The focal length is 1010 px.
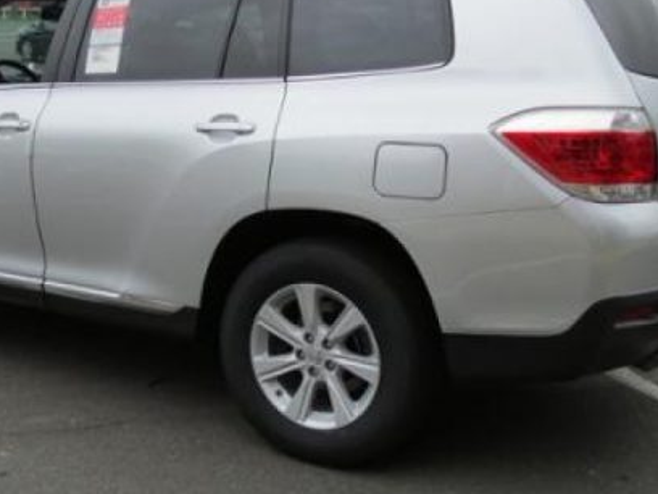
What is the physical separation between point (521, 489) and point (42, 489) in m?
1.62

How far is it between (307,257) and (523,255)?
0.74 metres

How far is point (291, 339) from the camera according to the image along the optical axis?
141 inches

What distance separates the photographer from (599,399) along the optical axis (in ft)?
14.4

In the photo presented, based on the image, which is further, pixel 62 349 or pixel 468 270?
pixel 62 349

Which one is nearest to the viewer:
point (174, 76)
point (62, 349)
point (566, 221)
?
point (566, 221)

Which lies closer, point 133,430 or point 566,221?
point 566,221

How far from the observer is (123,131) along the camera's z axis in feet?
12.5

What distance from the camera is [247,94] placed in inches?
141

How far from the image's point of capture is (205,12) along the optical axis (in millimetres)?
3817

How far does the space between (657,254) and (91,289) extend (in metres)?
2.12

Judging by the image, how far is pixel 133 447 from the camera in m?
3.75

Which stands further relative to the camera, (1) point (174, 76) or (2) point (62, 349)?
(2) point (62, 349)

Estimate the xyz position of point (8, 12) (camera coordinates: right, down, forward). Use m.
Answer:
(-1.44, -1.05, 4.45)

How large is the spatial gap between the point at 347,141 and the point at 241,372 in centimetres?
96

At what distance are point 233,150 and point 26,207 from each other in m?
1.09

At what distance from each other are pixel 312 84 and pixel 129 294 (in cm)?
110

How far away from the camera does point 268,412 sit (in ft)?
12.0

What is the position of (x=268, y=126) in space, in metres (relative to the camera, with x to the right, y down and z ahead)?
(-0.21, -0.42, 3.48)

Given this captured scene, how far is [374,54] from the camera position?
136 inches

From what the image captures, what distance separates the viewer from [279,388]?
3.67 m

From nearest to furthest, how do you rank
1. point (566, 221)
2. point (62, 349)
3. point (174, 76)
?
point (566, 221), point (174, 76), point (62, 349)

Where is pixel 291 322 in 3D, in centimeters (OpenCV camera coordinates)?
(-14, 26, 361)
